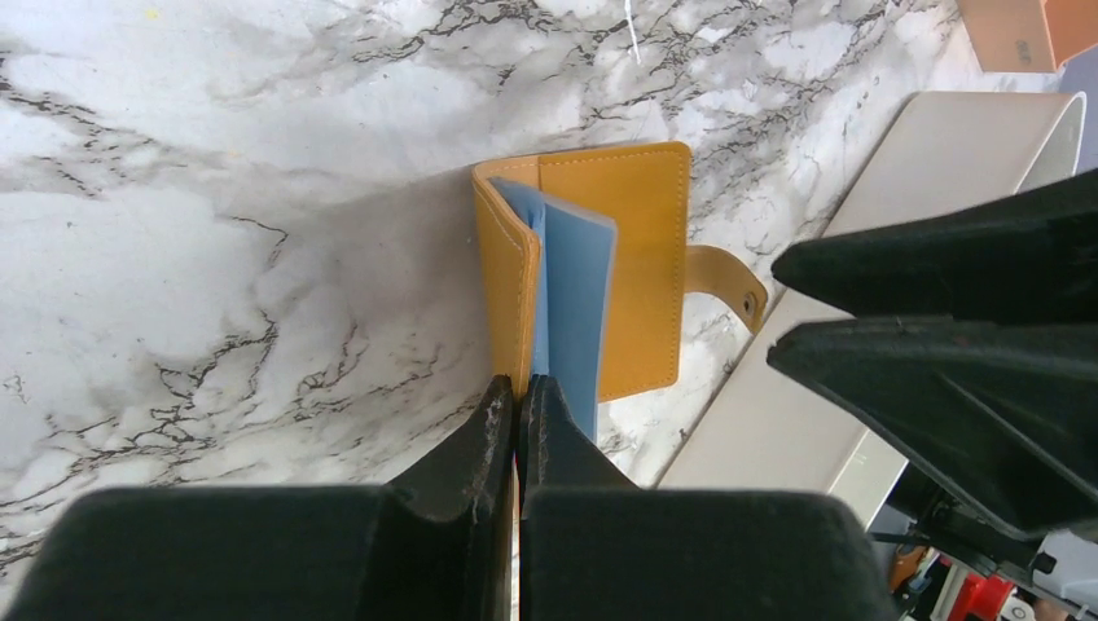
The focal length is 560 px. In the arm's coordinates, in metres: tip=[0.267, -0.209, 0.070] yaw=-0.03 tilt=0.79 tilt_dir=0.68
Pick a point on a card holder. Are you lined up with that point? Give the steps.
Card holder: at (627, 181)
Where the gripper would land, going straight down: (428, 321)
Gap right in the image ~ 0.072 m
Gap up in the image ~ 0.042 m
Image right, in the arm's axes = (cos(yaw), sin(yaw)) = (cos(-0.03), sin(-0.03)) = (1.000, -0.030)
Image up, in the arm's axes = (-sin(yaw), cos(yaw)) = (0.030, 1.000)
Move = gap right * image right + gap up * image up = 0.072 * (1.000, -0.030) + 0.042 * (0.030, 1.000) = (0.073, 0.040) m
Target = tip + move = (0.267, -0.209) + (0.073, 0.040) = (0.340, -0.169) m
Length of the move = sqrt(0.073**2 + 0.040**2) = 0.083 m
Lined up (within 0.02 m)? 0.083 >= 0.02, so no
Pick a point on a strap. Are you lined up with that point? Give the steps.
Strap: at (719, 274)
Where the gripper would land, going straight down: (428, 321)
Gap right in the image ~ 0.110 m
Gap up in the image ~ 0.004 m
Image right, in the arm's axes = (cos(yaw), sin(yaw)) = (cos(-0.03), sin(-0.03)) = (1.000, -0.030)
Image up, in the arm's axes = (-sin(yaw), cos(yaw)) = (0.030, 1.000)
Move = gap right * image right + gap up * image up = 0.110 * (1.000, -0.030) + 0.004 * (0.030, 1.000) = (0.110, 0.001) m
Target = tip + move = (0.267, -0.209) + (0.110, 0.001) = (0.377, -0.208) m
Length of the move = sqrt(0.110**2 + 0.001**2) = 0.110 m
Lined up (within 0.02 m)? 0.110 >= 0.02, so no
